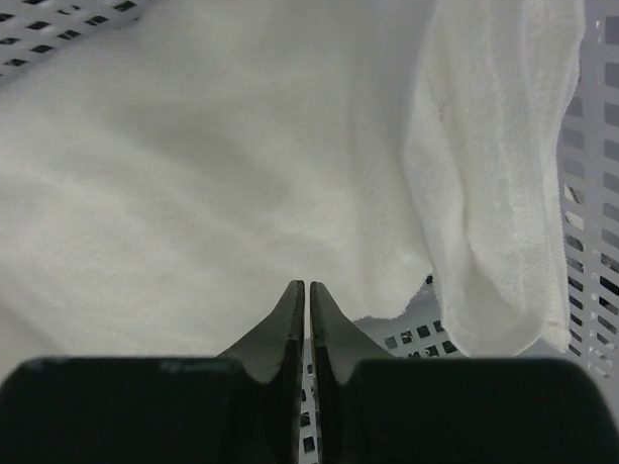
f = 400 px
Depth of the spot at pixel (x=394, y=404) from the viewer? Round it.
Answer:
I'd say 0.03 m.
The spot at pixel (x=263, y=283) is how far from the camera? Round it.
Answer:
About 0.21 m.
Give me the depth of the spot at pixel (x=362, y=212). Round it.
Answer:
That's 0.18 m.
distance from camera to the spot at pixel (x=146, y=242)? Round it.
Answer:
Looks like 0.18 m.
